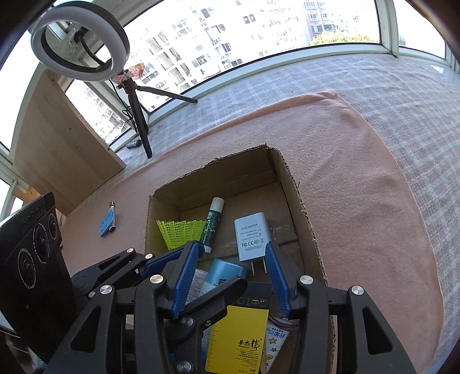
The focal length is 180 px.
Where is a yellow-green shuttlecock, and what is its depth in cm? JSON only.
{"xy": [180, 233], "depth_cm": 19.2}
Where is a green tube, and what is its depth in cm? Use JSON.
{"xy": [212, 221], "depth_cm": 21.5}
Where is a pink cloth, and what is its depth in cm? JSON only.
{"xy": [359, 187], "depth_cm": 17.5}
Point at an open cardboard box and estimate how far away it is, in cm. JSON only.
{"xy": [305, 219], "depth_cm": 13.4}
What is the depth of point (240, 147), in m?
0.279
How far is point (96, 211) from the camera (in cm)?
41.7
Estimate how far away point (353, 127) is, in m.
0.208
